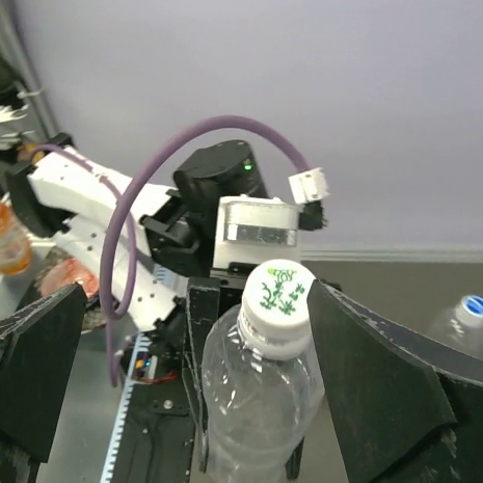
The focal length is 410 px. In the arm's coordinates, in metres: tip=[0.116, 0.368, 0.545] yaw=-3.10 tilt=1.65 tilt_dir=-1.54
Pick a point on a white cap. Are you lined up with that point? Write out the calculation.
White cap: pixel (274, 324)
Going straight down, the gripper lands at: (209, 379)
Gap right in the image ≈ 0.029 m
Gap up in the image ≈ -0.007 m (measured parallel to the ground, though from here the point appears above the landing spot)
Image right, in the arm's axes = (cos(yaw), sin(yaw)) = (cos(-3.10), sin(-3.10)) = (-0.999, -0.042)
Image up, in the arm's axes = (-sin(yaw), cos(yaw)) = (0.042, -0.999)
Move = gap right * image right + gap up * image up = 0.029 * (-0.999, -0.042) + (-0.007) * (0.042, -0.999) = (-0.029, 0.006) m
New position = tip + move = (0.116, 0.368) + (-0.029, 0.006) = (0.087, 0.374) m
Distance to move = sqrt((-0.029)^2 + 0.006^2) = 0.030 m
Lined up (within 0.02 m)? 0.030 >= 0.02, so no
